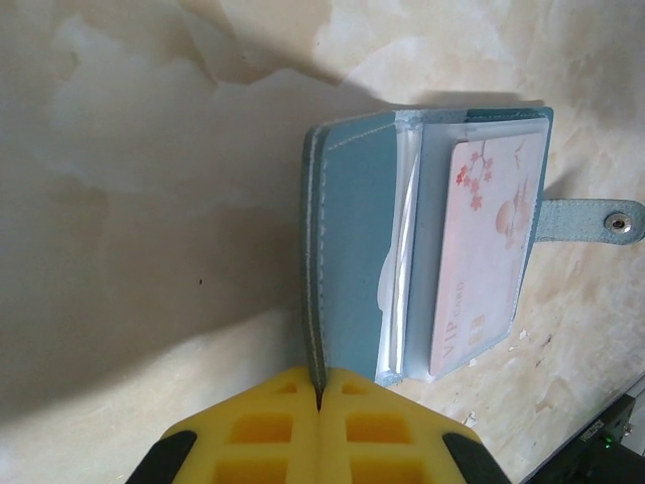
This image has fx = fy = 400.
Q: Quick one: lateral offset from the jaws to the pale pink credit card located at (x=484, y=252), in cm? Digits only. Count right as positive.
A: +6.0
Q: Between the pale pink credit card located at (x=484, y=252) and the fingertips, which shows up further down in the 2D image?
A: the fingertips
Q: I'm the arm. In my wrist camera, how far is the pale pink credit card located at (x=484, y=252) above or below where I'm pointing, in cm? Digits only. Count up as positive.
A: +0.6
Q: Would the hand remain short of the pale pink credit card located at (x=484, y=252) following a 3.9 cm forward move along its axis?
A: yes
